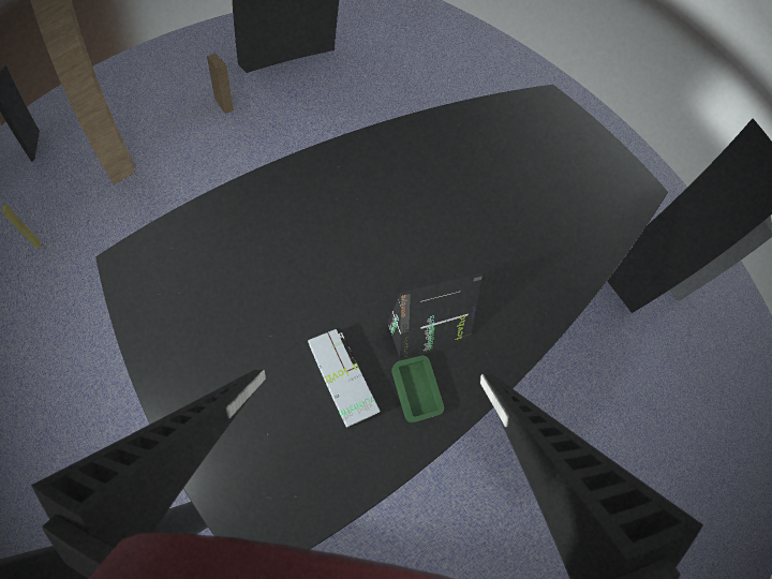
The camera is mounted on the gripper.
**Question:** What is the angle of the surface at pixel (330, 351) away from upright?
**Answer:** 90°.

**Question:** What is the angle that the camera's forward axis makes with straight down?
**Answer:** 28°.

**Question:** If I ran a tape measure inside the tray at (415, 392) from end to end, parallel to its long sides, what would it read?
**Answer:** 0.08 meters.

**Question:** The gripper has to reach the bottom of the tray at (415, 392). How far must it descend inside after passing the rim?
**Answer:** 0.01 meters.

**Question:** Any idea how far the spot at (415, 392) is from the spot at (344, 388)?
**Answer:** 0.10 meters.

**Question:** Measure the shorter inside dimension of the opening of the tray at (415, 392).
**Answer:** 0.04 meters.

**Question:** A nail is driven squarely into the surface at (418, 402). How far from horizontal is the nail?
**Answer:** 90°.

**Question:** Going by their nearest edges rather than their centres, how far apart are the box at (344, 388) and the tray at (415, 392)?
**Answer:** 0.04 meters.

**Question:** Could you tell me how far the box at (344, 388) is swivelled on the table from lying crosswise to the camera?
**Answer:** 63°.

